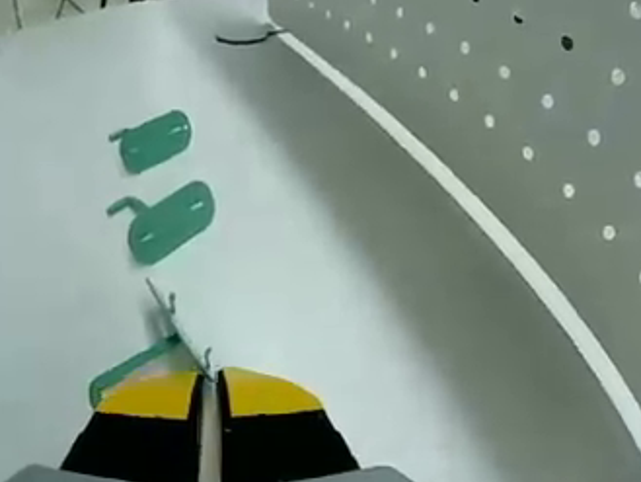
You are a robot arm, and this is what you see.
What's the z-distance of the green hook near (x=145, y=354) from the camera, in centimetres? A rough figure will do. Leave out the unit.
14
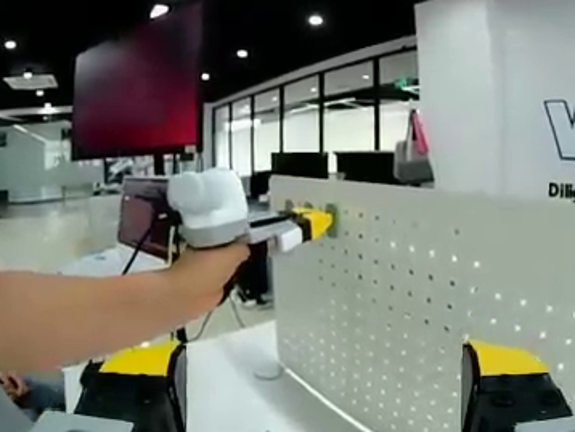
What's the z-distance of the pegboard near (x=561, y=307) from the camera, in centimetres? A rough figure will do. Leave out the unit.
20
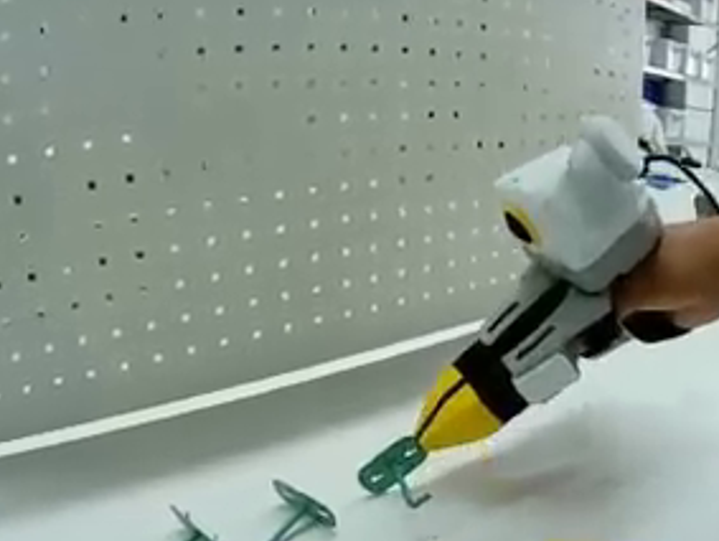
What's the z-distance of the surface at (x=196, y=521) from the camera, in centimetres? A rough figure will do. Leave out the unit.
28
